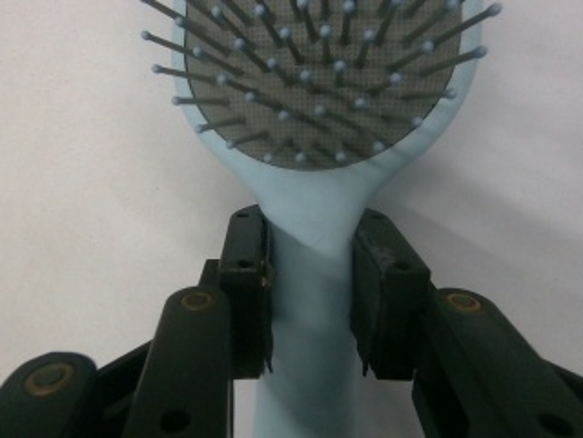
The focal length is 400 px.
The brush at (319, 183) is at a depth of 83 millimeters.
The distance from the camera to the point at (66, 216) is 131 millimeters.
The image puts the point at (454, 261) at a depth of 126 millimeters.
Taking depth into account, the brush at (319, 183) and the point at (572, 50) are 106 millimeters apart.
